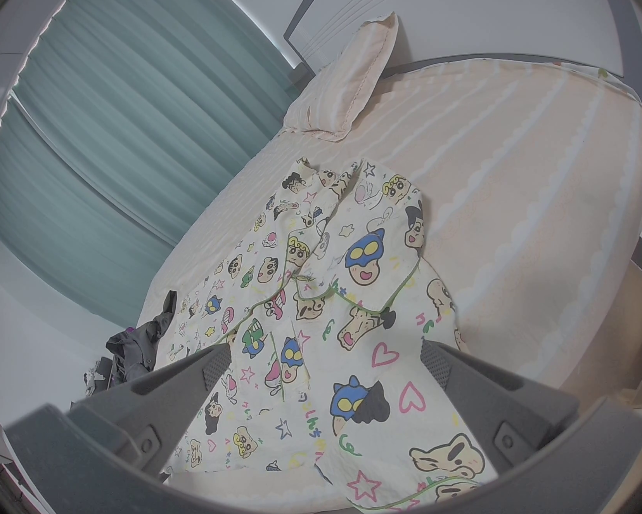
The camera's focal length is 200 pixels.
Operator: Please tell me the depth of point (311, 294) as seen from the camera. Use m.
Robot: 0.226m.
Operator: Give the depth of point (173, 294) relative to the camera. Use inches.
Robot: 24.7in.
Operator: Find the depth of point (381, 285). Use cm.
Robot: 18.2cm.
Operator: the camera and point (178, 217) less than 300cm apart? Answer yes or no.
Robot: Yes.
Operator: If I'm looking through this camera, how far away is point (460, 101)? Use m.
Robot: 0.264m.
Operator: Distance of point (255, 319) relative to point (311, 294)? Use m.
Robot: 0.112m.
